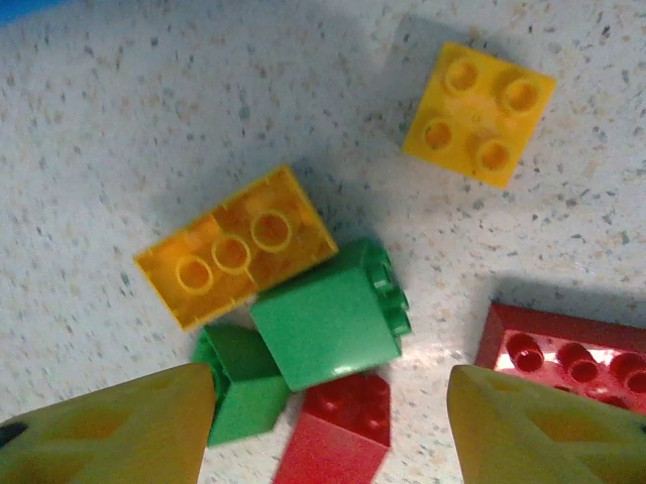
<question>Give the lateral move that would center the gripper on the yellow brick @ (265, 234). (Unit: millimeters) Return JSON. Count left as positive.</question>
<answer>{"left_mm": 20}</answer>
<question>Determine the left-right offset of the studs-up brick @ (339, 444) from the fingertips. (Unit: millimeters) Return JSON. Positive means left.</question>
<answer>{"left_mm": -4}</answer>
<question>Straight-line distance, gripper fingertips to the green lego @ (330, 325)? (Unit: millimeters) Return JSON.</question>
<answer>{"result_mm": 27}</answer>
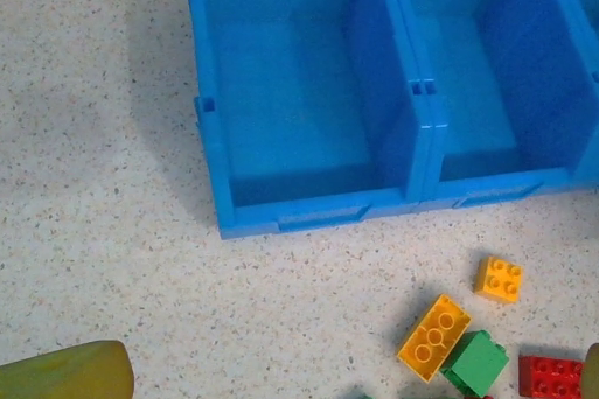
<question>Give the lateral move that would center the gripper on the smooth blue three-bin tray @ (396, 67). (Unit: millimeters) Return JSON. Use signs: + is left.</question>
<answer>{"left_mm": -30}</answer>
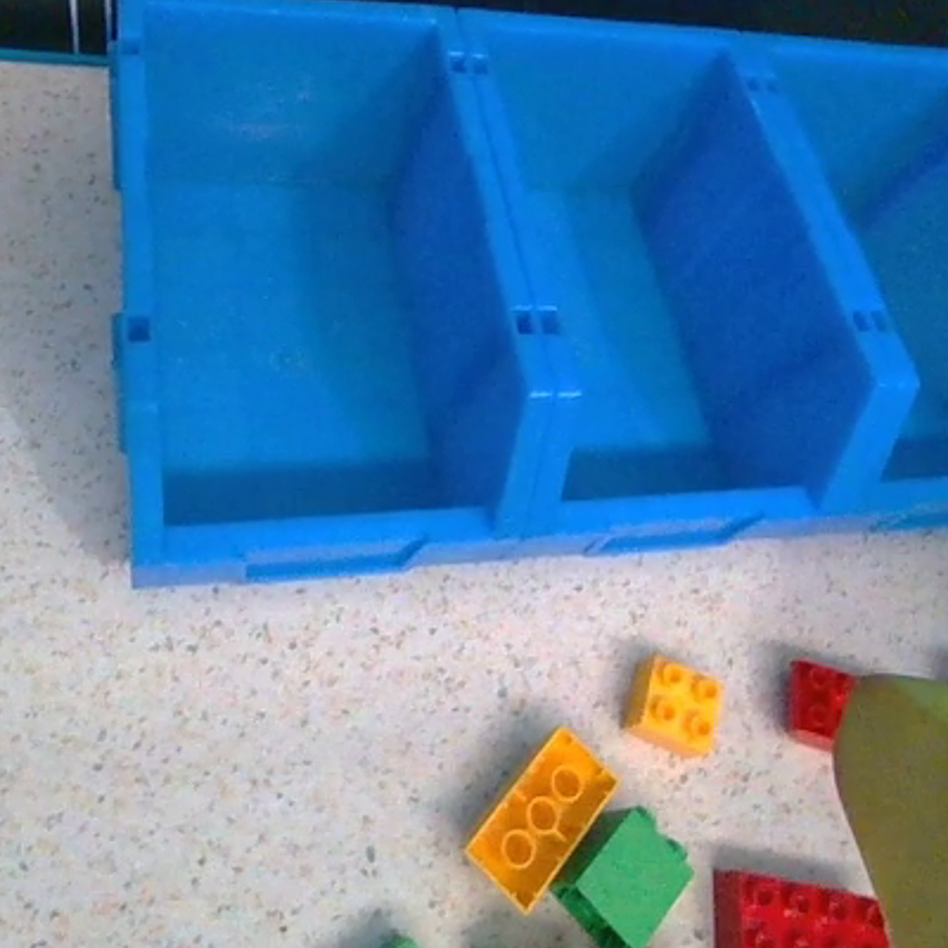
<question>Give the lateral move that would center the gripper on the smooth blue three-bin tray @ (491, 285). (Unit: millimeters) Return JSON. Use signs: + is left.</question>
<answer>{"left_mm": -45}</answer>
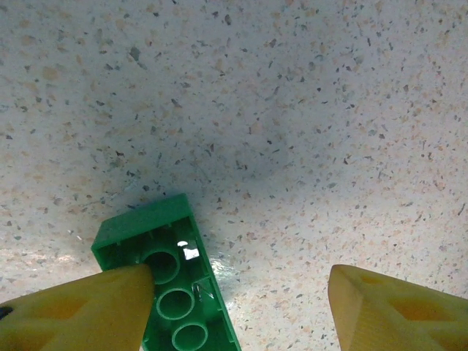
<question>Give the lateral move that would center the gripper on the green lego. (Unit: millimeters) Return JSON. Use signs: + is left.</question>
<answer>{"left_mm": 28}</answer>
